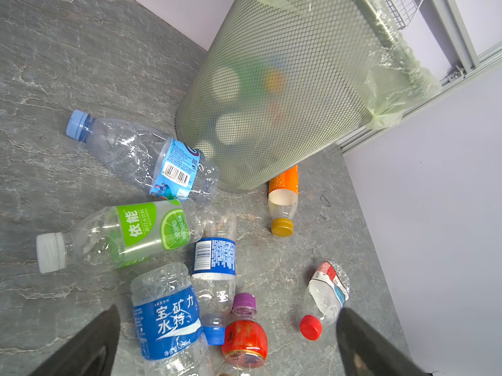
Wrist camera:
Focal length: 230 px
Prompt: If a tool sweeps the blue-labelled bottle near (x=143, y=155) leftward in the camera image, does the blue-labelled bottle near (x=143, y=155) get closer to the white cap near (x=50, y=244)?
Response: yes

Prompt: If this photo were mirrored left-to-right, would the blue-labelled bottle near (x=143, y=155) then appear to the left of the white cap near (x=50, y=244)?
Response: yes

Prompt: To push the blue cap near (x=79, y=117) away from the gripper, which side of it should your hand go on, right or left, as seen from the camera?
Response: right

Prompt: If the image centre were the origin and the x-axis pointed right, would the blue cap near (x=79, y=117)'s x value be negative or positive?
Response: negative

